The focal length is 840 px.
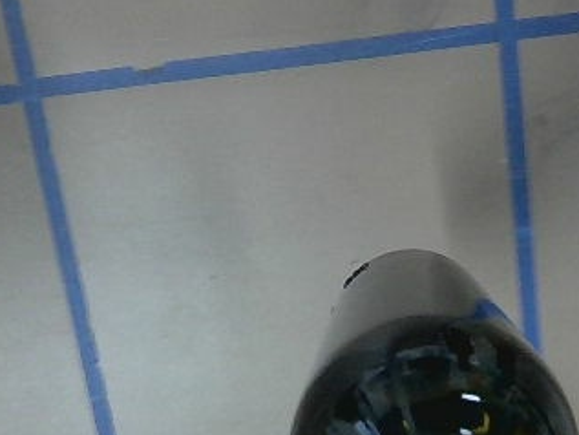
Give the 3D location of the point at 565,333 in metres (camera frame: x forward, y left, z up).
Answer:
(0.450, -0.152, -0.063)

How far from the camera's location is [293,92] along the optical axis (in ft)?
1.453

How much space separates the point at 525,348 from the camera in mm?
210

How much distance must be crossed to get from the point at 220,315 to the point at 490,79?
0.191 metres

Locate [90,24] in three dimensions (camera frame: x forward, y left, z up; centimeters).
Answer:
(44.7, 9.8, 9.5)

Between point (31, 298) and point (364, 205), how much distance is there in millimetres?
187

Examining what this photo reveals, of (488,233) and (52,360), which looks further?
(52,360)

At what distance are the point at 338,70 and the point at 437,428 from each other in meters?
0.283

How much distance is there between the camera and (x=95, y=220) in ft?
1.523

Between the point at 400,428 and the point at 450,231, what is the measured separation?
271 millimetres

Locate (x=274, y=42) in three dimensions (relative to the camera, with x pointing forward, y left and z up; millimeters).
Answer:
(440, 6, 87)

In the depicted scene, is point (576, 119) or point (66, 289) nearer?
point (576, 119)

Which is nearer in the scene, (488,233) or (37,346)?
(488,233)

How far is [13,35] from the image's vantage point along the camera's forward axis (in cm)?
45.2

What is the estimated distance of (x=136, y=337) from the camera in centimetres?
47.3

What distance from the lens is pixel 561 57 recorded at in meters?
0.426

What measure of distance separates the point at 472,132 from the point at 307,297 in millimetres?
124

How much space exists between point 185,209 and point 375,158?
104 millimetres

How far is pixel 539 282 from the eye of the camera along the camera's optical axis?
44.6 centimetres

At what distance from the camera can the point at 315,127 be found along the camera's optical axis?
0.445m

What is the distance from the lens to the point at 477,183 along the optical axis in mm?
441
